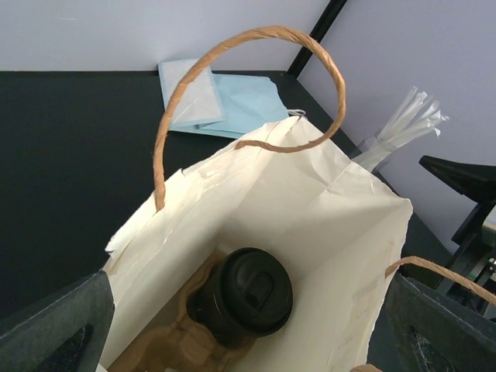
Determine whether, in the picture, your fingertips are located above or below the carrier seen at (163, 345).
above
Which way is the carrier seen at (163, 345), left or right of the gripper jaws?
left
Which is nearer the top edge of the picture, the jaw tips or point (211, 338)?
the jaw tips
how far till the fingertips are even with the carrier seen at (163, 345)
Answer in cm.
14.1 cm
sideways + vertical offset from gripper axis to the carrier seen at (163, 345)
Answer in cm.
left 9.2 cm; down 21.3 cm
